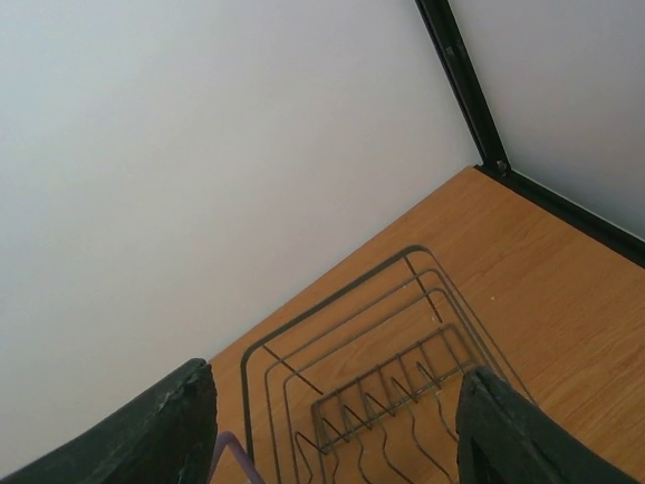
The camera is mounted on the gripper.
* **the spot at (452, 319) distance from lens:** 536 mm
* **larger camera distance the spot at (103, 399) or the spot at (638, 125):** the spot at (103, 399)
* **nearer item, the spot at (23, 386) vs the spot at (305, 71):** the spot at (305, 71)
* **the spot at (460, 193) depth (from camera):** 680 mm
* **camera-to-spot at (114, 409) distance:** 755 mm
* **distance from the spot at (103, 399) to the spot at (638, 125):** 833 mm
